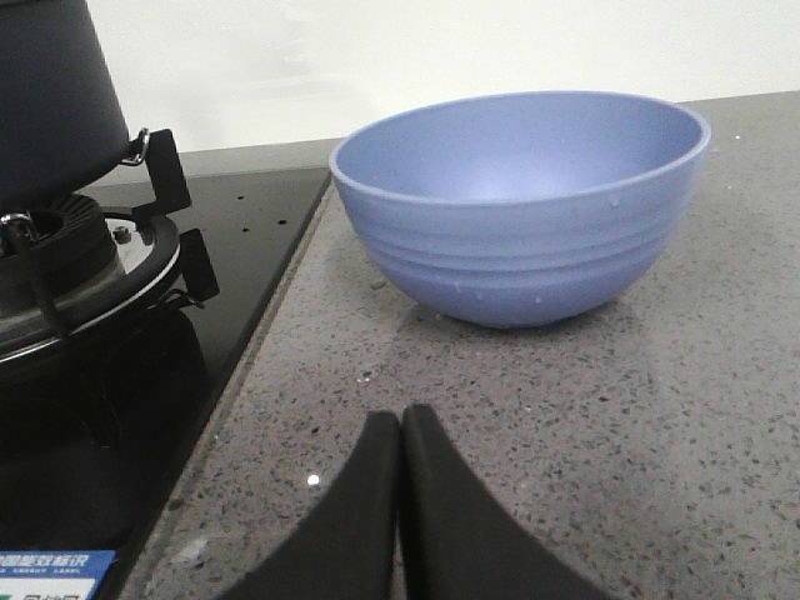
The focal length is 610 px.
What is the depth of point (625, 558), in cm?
16.2
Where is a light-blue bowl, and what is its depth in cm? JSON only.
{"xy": [524, 206], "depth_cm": 18.8}
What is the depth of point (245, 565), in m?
0.172
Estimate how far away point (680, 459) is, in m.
0.188
